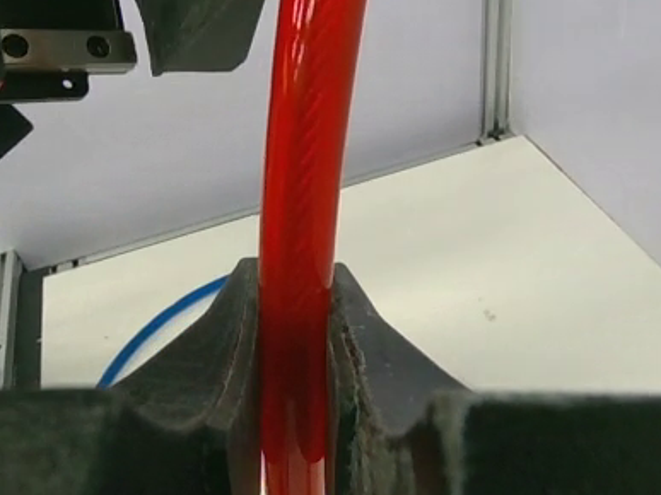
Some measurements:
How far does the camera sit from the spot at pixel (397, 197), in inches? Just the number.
35.8
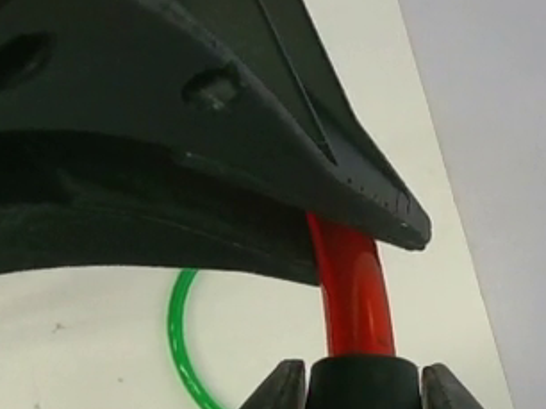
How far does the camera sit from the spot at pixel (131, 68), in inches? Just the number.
3.1
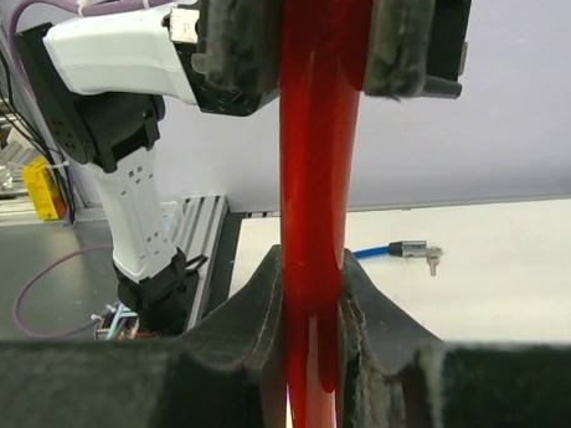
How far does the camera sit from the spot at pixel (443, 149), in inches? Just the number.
34.5
